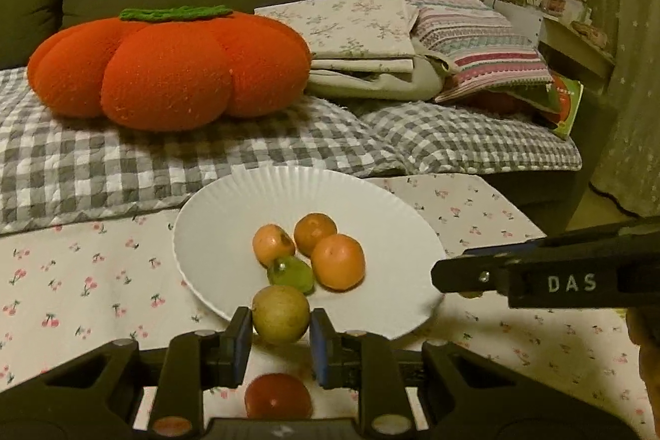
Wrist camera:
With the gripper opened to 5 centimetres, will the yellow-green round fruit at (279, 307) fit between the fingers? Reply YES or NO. YES
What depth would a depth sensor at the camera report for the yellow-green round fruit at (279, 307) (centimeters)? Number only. 14.3
